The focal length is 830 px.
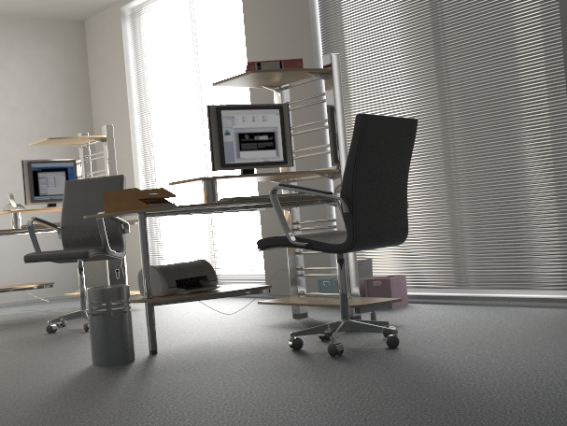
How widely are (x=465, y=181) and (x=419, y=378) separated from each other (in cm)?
250

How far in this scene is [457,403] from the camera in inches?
103

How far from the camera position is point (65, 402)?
3075mm

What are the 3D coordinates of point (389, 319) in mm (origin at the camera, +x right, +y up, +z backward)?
(604, -615, -4798)

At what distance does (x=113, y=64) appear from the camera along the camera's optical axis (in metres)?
8.56

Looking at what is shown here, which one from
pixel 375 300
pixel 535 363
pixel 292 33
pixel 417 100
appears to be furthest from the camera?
pixel 292 33

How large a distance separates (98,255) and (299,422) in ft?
10.5

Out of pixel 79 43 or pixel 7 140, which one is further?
pixel 79 43

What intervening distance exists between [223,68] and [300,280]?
2.67 meters

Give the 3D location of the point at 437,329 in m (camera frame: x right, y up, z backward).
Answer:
(0.78, -0.59, -4.28)

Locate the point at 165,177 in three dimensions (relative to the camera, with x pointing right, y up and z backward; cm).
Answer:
(-115, 35, -802)

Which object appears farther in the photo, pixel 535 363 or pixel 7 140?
pixel 7 140

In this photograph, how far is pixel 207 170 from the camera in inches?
302

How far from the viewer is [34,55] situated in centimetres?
859

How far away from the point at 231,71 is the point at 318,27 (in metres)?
1.15

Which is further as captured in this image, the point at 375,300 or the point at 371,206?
the point at 375,300

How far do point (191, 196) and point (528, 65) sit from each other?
12.0ft

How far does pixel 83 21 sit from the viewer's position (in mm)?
8980

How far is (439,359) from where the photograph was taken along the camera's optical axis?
342 centimetres

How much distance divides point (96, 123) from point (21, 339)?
413cm

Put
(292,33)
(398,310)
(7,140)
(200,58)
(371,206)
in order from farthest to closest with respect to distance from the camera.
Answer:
(7,140) → (200,58) → (292,33) → (398,310) → (371,206)

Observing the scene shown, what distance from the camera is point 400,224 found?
12.9 ft

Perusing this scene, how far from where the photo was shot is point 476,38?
17.0 ft
